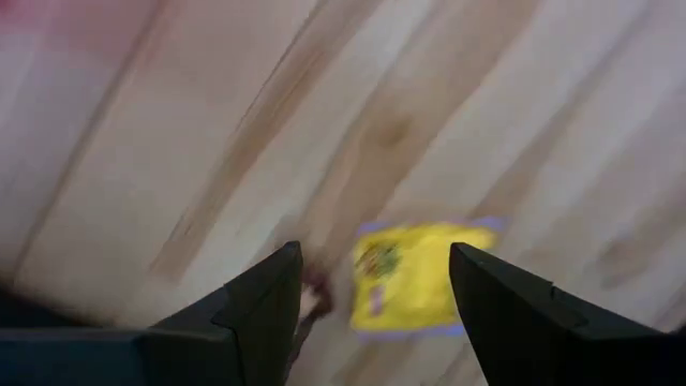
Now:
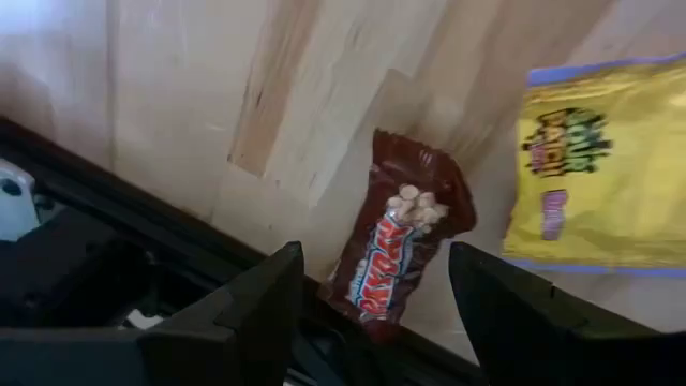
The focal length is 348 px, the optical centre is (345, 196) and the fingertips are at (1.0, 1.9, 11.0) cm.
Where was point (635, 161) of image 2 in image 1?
[411, 268]
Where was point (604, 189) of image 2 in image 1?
[400, 284]
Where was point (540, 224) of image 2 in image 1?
[370, 307]
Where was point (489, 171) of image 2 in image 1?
[339, 276]
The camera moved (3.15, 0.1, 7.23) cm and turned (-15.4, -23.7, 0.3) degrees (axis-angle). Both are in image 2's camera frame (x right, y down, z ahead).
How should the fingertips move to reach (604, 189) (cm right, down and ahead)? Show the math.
In image 1: (400, 284)
Lens distortion: small, but the point shifts too little to triangulate reliably
Depth by eye: about 10.2 cm
Right of the camera = (x - centre x) * depth / focal length = (604 - 345) * 10.2 / 348 = 7.6 cm
Down from the camera = (y - centre y) * depth / focal length = (189 - 196) * 10.2 / 348 = -0.2 cm
Offset = (right, down, depth) - fingertips = (7.6, -0.2, 10.2) - (1.0, 1.9, 11.0) = (6.6, -2.1, -0.8) cm
Between the fingers? no
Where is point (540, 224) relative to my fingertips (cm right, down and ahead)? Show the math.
In image 1: (370, 307)
Lens distortion: small
Without the rotation = (370, 307) rotated by (15.4, 23.7, -0.3) degrees = (524, 215)
Parallax in x = 524 - 540 = -16 px
Pixels from centre = 524 - 345 = 179 px
Depth = (focal length * move right - pixels from centre * move ahead) / parallax = (348 * 3.15 - 179 * 7.23) / (-16) = (1096.2 - 1294.17) / (-16) = -197.97 / (-16) = 12.4 cm
Right of the camera = (x - centre x) * depth / focal length = (540 - 345) * 12.4 / 348 = 6.9 cm
Down from the camera = (y - centre y) * depth / focal length = (224 - 196) * 12.4 / 348 = 1.0 cm
Offset = (right, down, depth) - fingertips = (6.9, 1.0, 12.4) - (1.0, 1.9, 11.0) = (5.9, -0.9, 1.4) cm
Between the fingers? no
